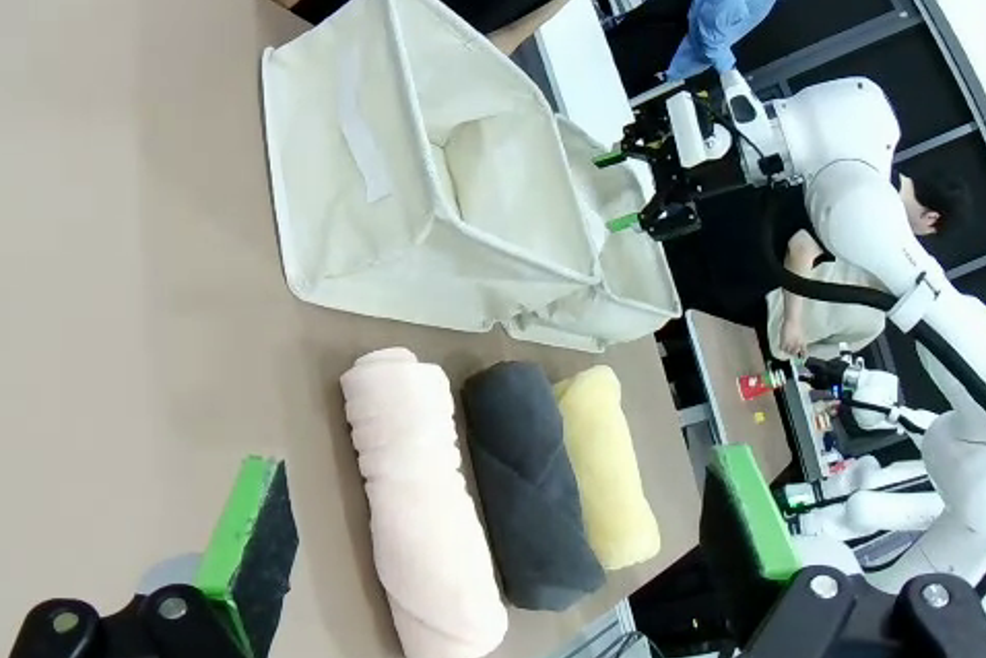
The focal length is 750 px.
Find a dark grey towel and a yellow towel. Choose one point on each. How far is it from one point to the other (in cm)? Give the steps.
Dark grey towel: pixel (529, 479), depth ≈ 58.3 cm
Yellow towel: pixel (607, 461), depth ≈ 73.4 cm
Offset in the image plane ≈ 9.2 cm
Depth offset = 73.4 − 58.3 = 15.1 cm
Distance = √(offset in the image plane² + depth offset²) = √(9.2² + 15.1²) = 17.7 cm
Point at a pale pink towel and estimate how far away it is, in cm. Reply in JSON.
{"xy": [421, 510], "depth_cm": 45.6}
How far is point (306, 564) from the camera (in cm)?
42.2
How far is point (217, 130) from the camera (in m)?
0.495
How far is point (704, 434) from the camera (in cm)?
227.4
